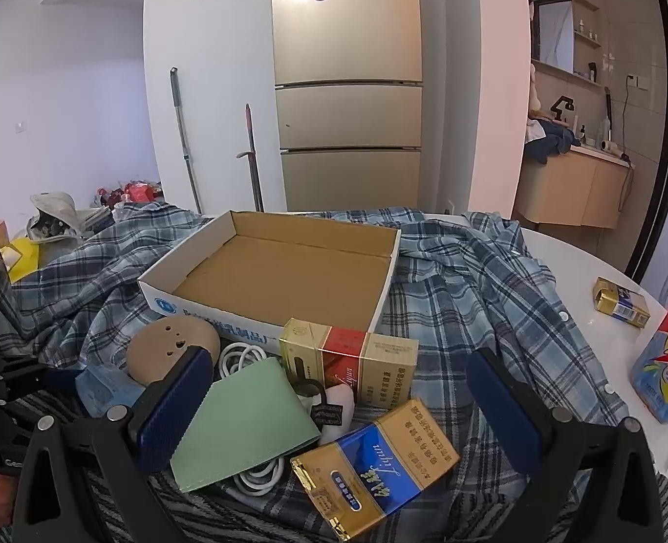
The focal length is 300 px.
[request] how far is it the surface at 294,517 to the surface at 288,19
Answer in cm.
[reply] It comes to 119.0 cm.
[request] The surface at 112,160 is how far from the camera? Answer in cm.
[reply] Maybe 236.3 cm.
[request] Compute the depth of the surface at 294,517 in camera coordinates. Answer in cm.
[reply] Depth: 12.6 cm.
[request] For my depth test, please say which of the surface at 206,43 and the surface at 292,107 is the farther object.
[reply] The surface at 206,43 sits farther back.
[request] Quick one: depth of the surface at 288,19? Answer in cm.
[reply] The surface at 288,19 sits about 75.3 cm away.
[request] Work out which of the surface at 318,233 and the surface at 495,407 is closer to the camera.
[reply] The surface at 495,407 is closer to the camera.
